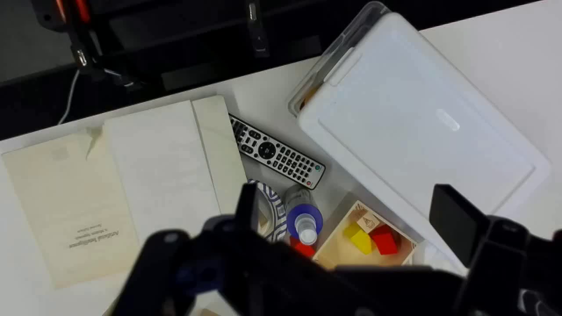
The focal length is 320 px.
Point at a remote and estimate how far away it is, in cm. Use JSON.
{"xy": [278, 156], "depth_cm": 55.7}
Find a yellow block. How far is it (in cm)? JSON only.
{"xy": [354, 233], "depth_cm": 57.7}
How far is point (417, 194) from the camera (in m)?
0.458
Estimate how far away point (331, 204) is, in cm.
58.5
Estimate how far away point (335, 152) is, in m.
0.447
